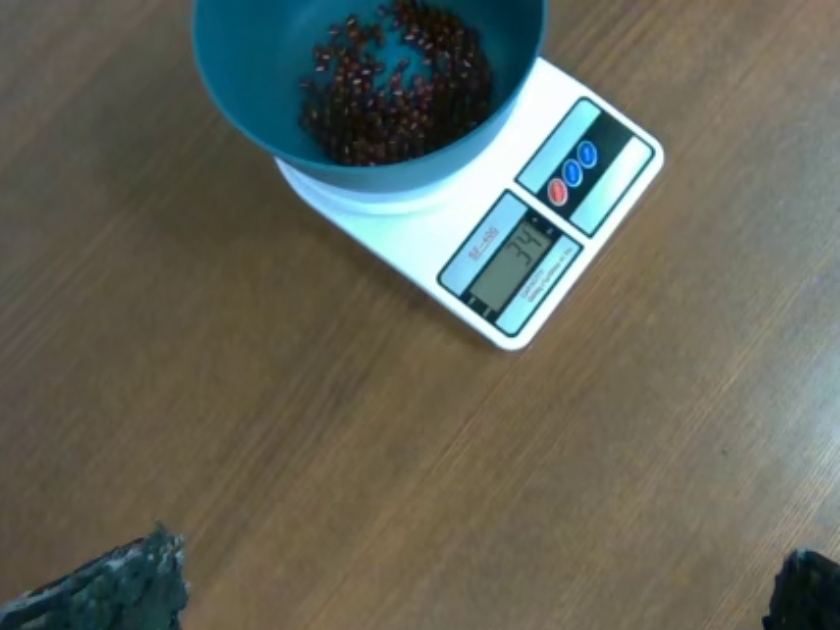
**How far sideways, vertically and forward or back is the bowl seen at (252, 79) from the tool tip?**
Left: 12.3cm, up: 5.5cm and forward: 28.7cm.

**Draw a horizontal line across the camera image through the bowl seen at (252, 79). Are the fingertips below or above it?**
Below.

